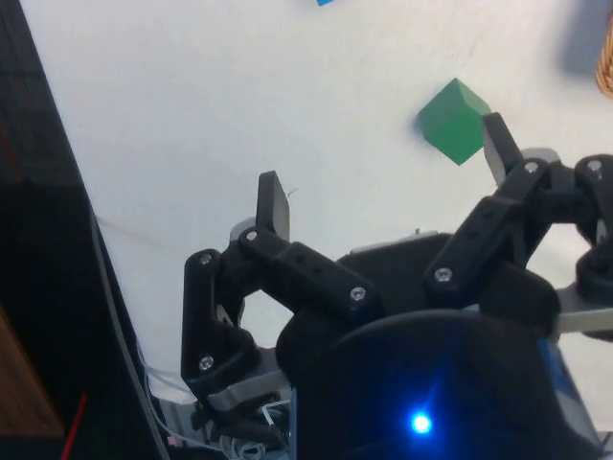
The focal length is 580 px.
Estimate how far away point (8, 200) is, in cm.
149.0
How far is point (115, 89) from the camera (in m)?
0.581
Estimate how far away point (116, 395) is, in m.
1.124
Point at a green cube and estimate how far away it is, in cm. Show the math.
Pixel: (455, 119)
Edge pixels: (434, 146), (481, 98)
Apparent span = sqrt((481 - 434)^2 + (146 - 98)^2) = 67 px
Physical span ≈ 6.4 cm
Depth = focal length * physical span / apparent span = 580 * 6.4 / 67 = 55.4 cm
